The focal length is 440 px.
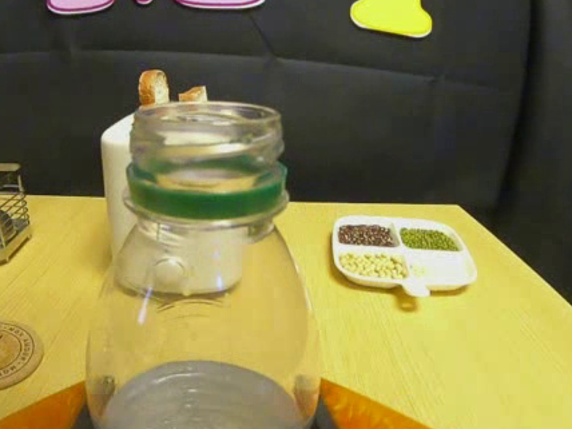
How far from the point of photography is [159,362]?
0.300ft

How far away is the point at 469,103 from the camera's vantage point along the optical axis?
0.73 meters

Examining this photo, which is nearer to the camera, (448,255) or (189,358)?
(189,358)

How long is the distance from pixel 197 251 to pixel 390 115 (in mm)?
682

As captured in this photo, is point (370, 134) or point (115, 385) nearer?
point (115, 385)

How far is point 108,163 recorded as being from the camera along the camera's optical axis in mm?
322

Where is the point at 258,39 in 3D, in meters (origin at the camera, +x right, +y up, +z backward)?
(-0.033, 0.308, -0.624)

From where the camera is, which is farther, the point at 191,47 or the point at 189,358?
the point at 191,47

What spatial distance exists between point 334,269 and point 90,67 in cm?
49.6

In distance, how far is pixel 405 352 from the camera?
0.32m

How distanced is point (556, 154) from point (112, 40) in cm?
83.9

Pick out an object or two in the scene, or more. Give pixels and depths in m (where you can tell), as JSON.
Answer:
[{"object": "clear bottle", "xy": [202, 338]}, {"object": "wooden table", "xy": [520, 365], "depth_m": 0.299}, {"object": "white container", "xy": [116, 177]}]

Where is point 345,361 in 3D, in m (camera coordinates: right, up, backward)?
(0.047, -0.124, -0.307)

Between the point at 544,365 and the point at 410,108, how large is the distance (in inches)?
21.30

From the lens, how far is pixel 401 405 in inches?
10.35

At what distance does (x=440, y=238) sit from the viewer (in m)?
0.48

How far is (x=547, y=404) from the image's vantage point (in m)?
0.25

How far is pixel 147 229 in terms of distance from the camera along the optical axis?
93mm
